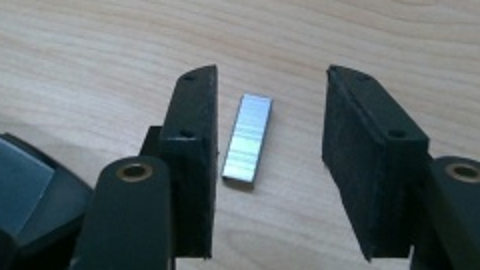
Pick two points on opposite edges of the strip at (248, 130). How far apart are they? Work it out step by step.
Real size ~ 3.5 cm
Edges: (237, 181), (257, 96)
Size in pixels = sqrt((257 - 237)**2 + (181 - 96)**2) = 87 px
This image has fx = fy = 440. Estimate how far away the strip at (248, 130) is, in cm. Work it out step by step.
Depth = focal length * real size / size in pixels = 440 * 3.5 / 87 = 17.7 cm
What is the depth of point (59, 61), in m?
0.20
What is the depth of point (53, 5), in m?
0.22
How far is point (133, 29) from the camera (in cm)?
21.0
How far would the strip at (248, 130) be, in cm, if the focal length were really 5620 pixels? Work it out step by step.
Depth = focal length * real size / size in pixels = 5620 * 3.5 / 87 = 226.1 cm
